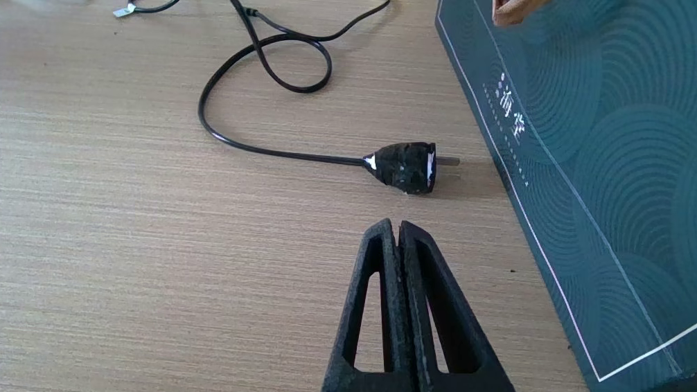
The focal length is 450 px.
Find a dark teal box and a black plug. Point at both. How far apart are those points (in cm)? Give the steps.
Dark teal box: pixel (632, 94), depth ≈ 15.9 cm
Black plug: pixel (401, 163), depth ≈ 25.8 cm
Gap in the image plane ≈ 7.4 cm
Depth gap = 25.8 − 15.9 = 9.9 cm
Total distance = √(gap in the image plane² + depth gap²) = √(7.4² + 9.9²) = 12.4 cm
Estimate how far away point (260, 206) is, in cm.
26.6
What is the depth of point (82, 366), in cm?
21.5
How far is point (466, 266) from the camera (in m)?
0.245
